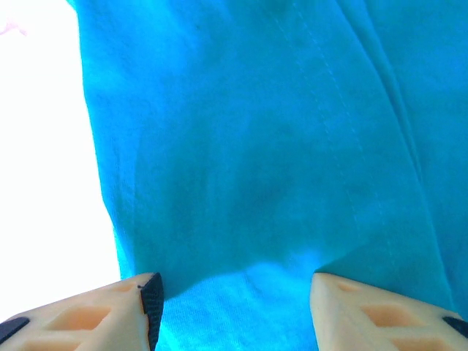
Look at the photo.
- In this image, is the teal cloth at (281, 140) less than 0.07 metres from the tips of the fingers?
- Yes.
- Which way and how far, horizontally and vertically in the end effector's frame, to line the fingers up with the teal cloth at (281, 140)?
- Right 0.015 metres / up 0.043 metres.
